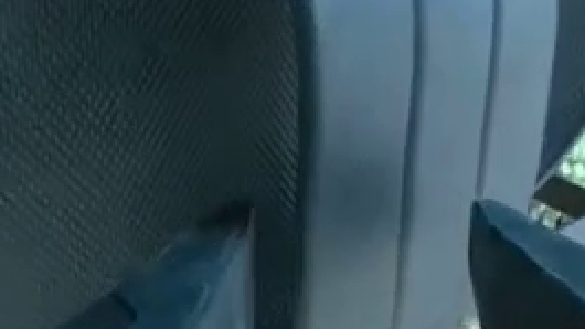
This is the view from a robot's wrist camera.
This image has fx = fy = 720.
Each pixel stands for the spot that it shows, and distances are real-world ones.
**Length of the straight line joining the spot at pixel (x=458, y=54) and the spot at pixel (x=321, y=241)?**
approx. 3.9 centimeters

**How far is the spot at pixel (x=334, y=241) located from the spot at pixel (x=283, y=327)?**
approx. 1.7 centimeters

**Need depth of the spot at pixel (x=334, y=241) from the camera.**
approx. 11.5 centimeters

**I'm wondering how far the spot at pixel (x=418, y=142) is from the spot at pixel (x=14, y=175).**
approx. 6.8 centimeters

